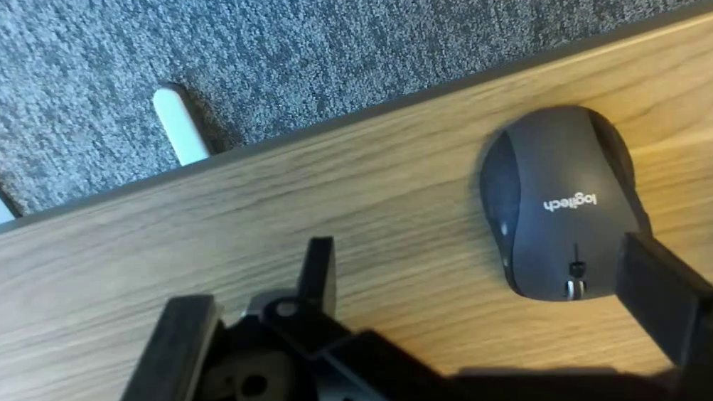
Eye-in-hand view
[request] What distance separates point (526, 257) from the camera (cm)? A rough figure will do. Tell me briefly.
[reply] Measured from the camera, point (526, 257) is 22 centimeters away.
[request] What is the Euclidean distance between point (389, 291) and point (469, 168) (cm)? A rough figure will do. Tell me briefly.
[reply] As the crow flies, point (389, 291) to point (469, 168) is 8 centimeters.
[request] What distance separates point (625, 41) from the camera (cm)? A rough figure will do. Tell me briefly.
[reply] The depth of point (625, 41) is 22 centimeters.
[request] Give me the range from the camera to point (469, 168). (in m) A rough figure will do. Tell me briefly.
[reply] The camera sees point (469, 168) at a depth of 0.25 meters.
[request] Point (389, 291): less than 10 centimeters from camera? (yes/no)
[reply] no
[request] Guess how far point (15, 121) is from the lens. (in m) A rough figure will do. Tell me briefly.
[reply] In this image, the depth of point (15, 121) is roughly 1.13 meters.
